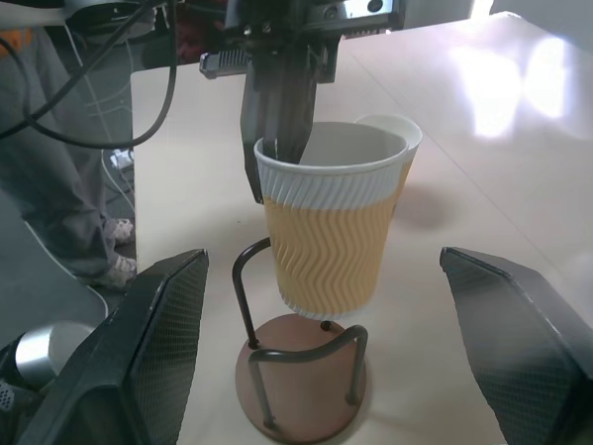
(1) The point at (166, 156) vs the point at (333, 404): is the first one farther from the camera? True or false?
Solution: true
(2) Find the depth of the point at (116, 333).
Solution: It's roughly 0.063 metres from the lens.
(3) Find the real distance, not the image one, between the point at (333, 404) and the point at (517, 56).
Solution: I'd say 0.706 metres.
